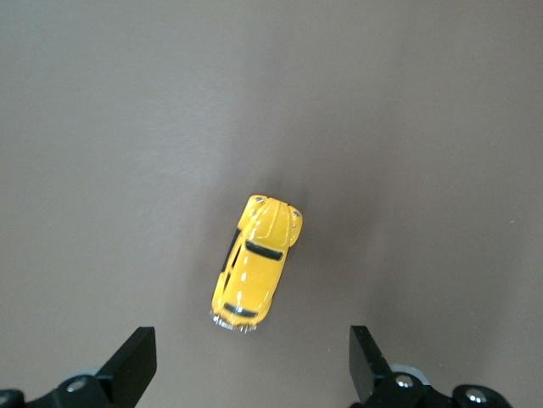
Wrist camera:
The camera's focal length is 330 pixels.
Input: Guess how far the surface at x=169, y=163 is from the lens.
Output: 26.1 cm, roughly.
Input: How far does the surface at x=248, y=148 lie from the point of view of this shot?
Output: Estimated at 26.6 cm.
Input: How far is the surface at x=390, y=142 from me, looking through this camera?
Output: 27.5 cm from the camera.
Input: Distance between the surface at x=248, y=148 and the surface at x=493, y=274 please
Output: That's roughly 24.6 cm.
Input: I'd like the distance from the camera to the surface at x=395, y=163.
Output: Approximately 27.8 cm.
Input: Checking: how far is the surface at x=526, y=36 from my camera right now?
Output: It's 27.8 cm away.
Input: Work out how far the surface at x=527, y=220 is from the camera's viewpoint.
Output: The depth is 29.3 cm.
